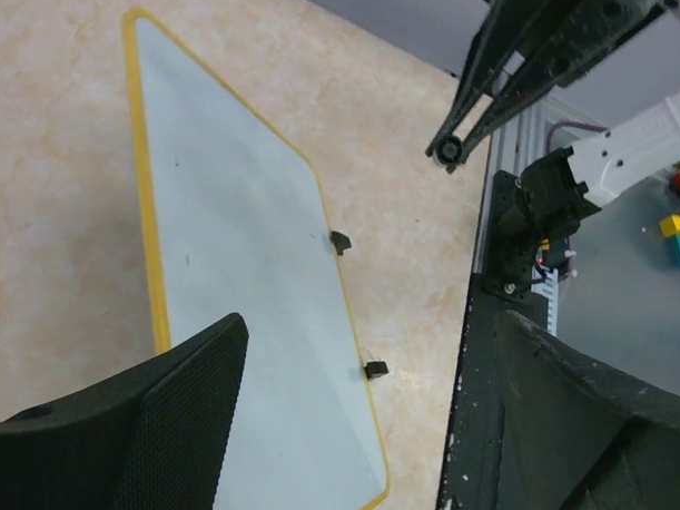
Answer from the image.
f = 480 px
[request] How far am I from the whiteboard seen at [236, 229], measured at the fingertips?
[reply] 20.8 centimetres
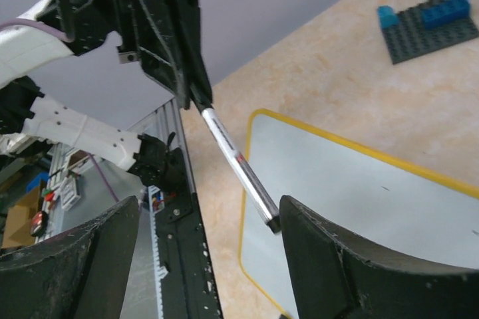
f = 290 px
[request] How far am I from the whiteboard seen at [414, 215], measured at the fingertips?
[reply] 17.7 centimetres
